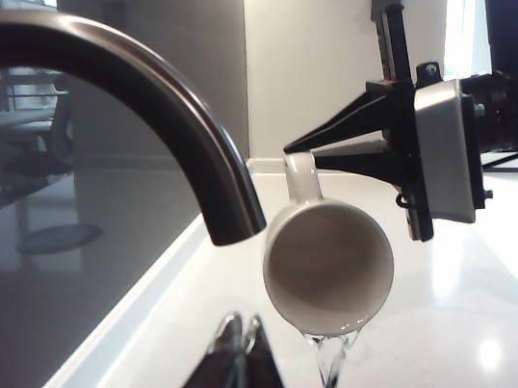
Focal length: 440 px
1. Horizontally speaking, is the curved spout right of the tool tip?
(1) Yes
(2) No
(2) No
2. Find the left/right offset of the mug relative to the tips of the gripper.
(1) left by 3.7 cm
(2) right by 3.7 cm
(2) right by 3.7 cm
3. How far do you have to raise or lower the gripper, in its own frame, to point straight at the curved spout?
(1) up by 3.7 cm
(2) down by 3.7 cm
(1) up by 3.7 cm
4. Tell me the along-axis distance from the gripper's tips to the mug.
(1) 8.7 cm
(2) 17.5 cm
(2) 17.5 cm
